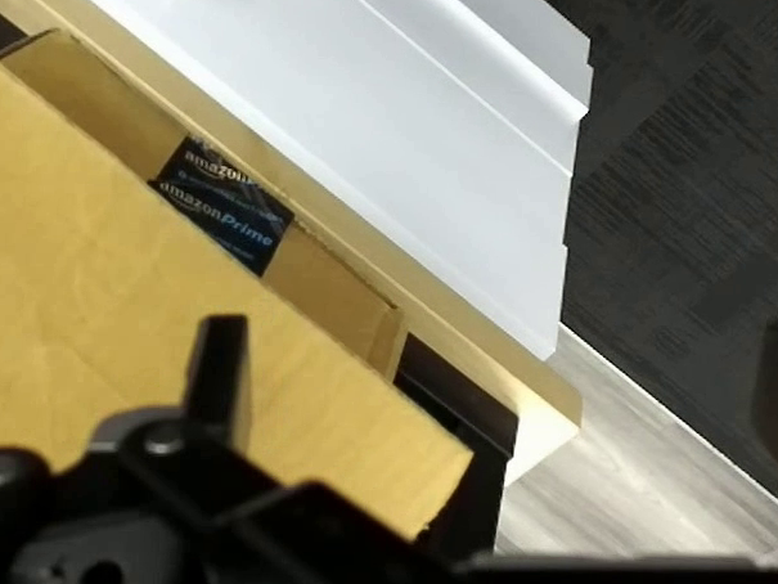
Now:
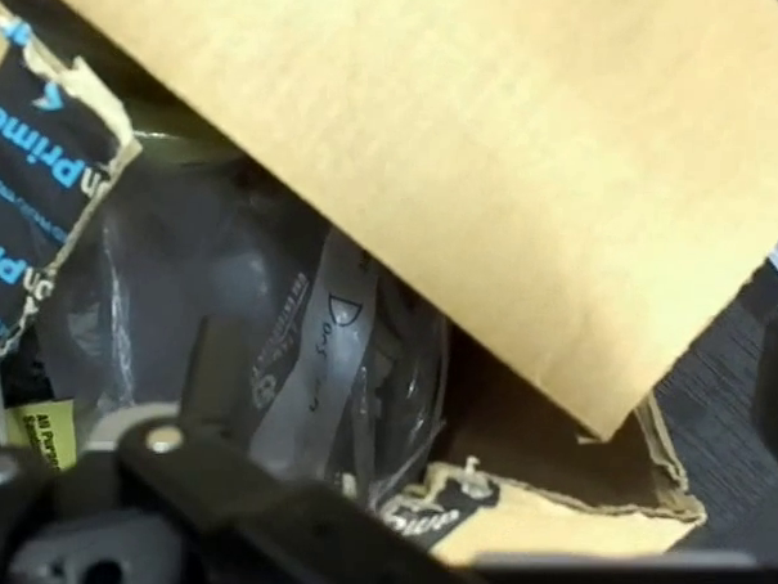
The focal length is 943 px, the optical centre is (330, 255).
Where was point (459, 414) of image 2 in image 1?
hidden
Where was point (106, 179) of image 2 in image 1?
moved
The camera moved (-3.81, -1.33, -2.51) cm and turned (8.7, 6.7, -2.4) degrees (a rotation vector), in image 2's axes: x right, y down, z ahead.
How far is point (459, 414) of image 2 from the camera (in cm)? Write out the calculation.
Match in image 1: hidden, so can't triangulate
Depth by eye ~ 39.6 cm
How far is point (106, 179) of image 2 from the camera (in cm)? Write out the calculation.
Match in image 1: it moved, so can't triangulate
Depth by eye ~ 20.6 cm
